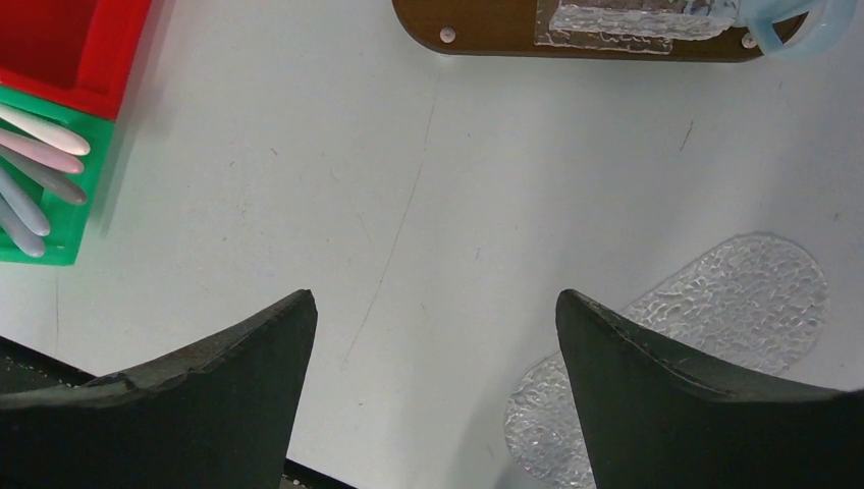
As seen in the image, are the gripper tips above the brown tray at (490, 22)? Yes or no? no
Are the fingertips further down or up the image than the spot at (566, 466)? up
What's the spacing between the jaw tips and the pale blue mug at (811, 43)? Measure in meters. 0.253 meters
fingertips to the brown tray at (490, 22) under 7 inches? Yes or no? no
